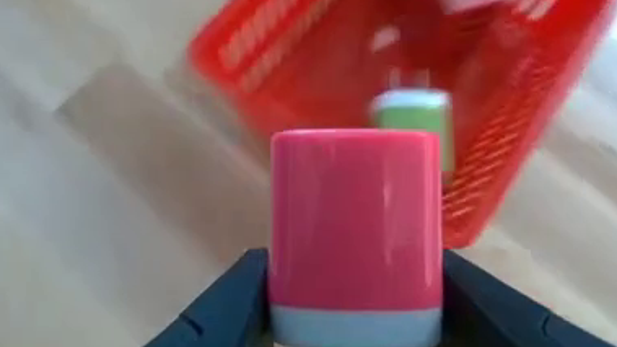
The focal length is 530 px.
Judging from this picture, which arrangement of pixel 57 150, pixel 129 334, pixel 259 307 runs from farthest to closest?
1. pixel 57 150
2. pixel 129 334
3. pixel 259 307

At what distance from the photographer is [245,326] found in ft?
0.235

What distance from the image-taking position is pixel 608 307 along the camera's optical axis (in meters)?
0.219

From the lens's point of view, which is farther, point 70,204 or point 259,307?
point 70,204

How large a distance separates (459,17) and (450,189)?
0.222ft

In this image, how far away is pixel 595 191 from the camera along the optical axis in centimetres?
23.7

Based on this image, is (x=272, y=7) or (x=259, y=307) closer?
(x=259, y=307)

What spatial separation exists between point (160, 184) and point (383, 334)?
0.525 ft

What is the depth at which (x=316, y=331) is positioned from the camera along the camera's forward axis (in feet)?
0.264

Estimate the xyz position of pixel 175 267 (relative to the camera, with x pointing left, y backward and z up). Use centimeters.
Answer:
(5.3, -21.0, -3.8)

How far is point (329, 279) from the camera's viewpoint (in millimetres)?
80

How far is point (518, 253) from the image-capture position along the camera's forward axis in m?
0.224

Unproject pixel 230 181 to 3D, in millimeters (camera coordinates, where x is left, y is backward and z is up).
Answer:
(33, -224, -3)

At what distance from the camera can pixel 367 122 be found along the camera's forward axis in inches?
9.25

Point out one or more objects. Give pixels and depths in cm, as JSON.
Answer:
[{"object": "pink adapter", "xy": [355, 237], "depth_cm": 8.0}]

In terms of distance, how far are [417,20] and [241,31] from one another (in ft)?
0.274

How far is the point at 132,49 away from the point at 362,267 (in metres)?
0.196

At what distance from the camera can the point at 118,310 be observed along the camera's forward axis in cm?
20.3
